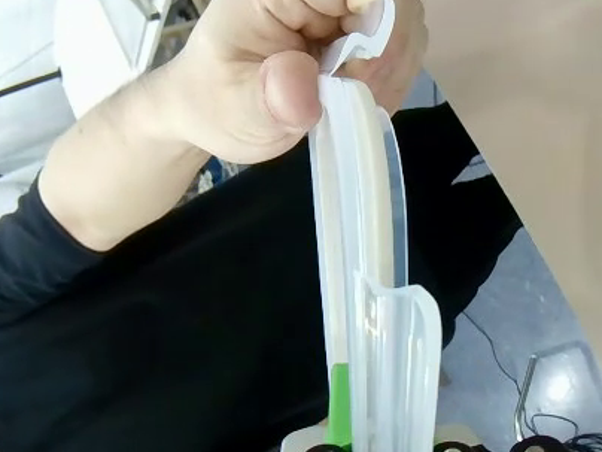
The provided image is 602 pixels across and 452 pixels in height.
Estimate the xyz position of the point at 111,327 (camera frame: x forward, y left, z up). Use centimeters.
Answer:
(46.7, 17.4, -9.0)

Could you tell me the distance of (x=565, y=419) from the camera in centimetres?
168.3

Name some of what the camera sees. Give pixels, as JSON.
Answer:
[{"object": "lid", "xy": [362, 228]}]

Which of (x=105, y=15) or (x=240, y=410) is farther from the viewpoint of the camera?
(x=105, y=15)

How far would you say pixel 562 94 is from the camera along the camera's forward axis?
423 millimetres

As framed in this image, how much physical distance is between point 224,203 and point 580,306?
1.232ft

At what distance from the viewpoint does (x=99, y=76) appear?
4.206 ft

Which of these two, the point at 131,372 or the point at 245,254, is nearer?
the point at 131,372

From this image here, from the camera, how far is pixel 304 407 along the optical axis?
520mm

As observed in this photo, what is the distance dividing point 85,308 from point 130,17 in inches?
29.35

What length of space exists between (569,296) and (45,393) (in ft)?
1.69

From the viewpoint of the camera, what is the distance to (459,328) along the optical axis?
1.95 meters

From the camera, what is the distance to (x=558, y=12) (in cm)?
39.5

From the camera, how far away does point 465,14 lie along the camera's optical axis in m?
0.47

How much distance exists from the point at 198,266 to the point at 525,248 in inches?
51.60

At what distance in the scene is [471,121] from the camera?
516mm

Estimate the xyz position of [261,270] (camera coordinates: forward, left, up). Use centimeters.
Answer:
(52.6, 3.9, -4.3)

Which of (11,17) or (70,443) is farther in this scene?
(11,17)
